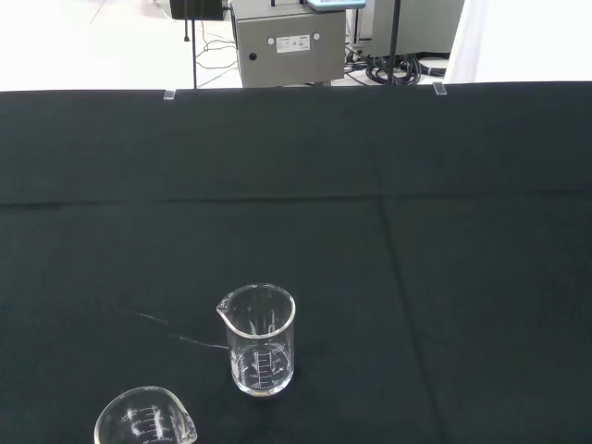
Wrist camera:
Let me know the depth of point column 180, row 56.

2.723 m.

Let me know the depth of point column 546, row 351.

0.609 m.

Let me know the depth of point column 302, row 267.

0.703 m.

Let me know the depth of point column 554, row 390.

0.572 m.

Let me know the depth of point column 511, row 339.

0.621 m.

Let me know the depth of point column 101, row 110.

0.999 m.

